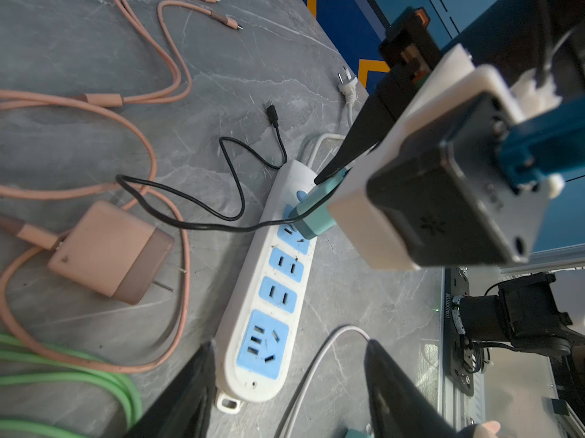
1. depth of the spot at 571,224
Answer in meters.
0.553 m.
2. Which is the far one, the pink-brown plug located at 109,252 or the white power strip located at 271,280?
The white power strip.
3. For the log: distance between the teal plug located at 317,215 and the white power strip located at 271,280? Answer in meters.
0.058 m.
4. Estimate the camera's range to the teal plug located at 317,215. Answer in meters.
0.177 m.
